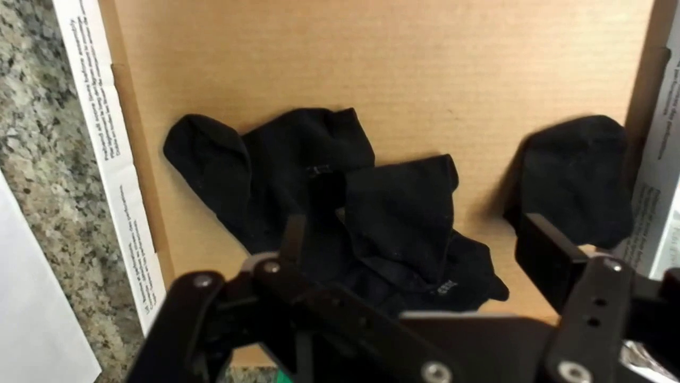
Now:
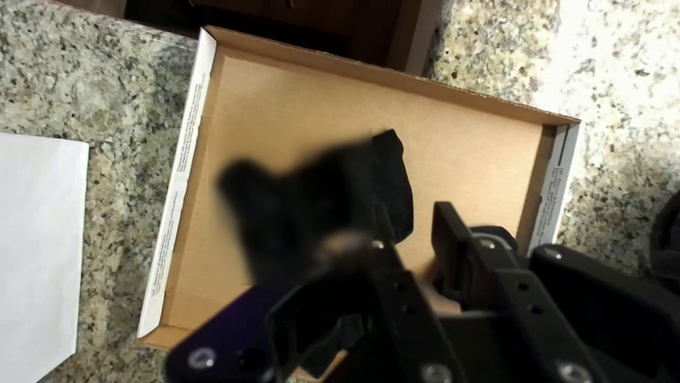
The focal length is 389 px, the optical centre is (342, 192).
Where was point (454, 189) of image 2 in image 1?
[518, 74]
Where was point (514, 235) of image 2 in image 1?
[622, 121]
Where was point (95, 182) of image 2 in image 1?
[26, 191]
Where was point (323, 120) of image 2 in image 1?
[290, 19]
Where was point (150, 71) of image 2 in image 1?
[12, 14]
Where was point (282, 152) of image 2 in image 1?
[246, 87]
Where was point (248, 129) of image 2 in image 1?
[186, 66]
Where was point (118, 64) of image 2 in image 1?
out of view
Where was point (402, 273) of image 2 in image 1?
on the gripper
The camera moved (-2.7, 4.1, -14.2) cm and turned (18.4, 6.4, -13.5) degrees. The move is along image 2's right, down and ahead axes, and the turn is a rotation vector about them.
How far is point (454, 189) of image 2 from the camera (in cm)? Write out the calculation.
Match in image 1: (518, 74)
Lens distortion: small
Without the rotation = (518, 74) rotated by (-18.4, -6.4, 13.5) degrees = (471, 239)
Shift in y = 239 − 189 = 50 px
Pixels from centre = 239 − 192 = 47 px
Depth = (focal length × move down − pixels from centre × move ahead) ÷ shift = (389 × 4.1 − 47 × (-14.2)) ÷ 50 = (1594.9 − (-667.4)) ÷ 50 = 2262.3 ÷ 50 = 45.2 cm
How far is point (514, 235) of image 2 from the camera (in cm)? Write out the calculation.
Match in image 1: (622, 121)
Lens distortion: small
Without the rotation = (622, 121) rotated by (-18.4, -6.4, 13.5) degrees = (559, 306)
Shift in y = 306 − 235 = 71 px
Pixels from centre = 306 − 192 = 114 px
Depth = (focal length × move down − pixels from centre × move ahead) ÷ shift = (389 × 4.1 − 114 × (-14.2)) ÷ 71 = (1594.9 − (-1618.8)) ÷ 71 = 3213.7 ÷ 71 = 45.3 cm
